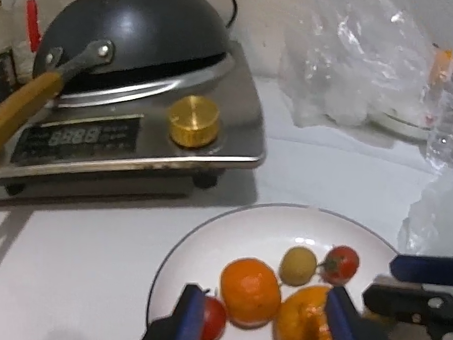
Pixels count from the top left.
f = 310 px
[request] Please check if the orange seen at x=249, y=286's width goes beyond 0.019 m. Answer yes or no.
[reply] Yes
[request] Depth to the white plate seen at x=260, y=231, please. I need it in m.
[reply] 0.232 m
